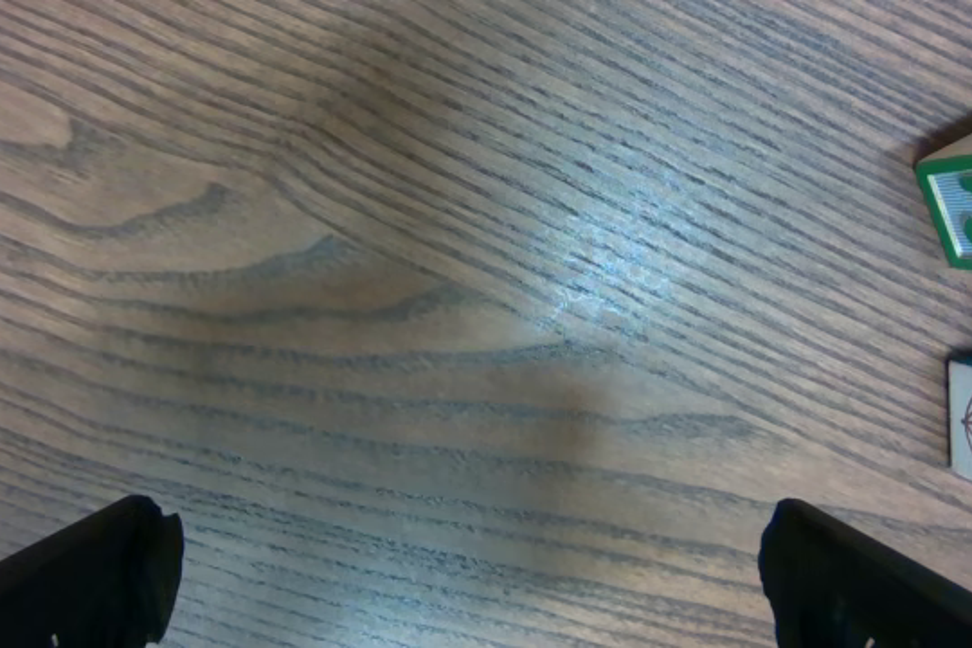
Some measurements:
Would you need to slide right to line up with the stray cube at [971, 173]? Yes.
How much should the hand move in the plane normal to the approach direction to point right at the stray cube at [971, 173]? Right 4.5in, then up 1.8in.
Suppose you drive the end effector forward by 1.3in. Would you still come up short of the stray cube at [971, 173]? Yes.
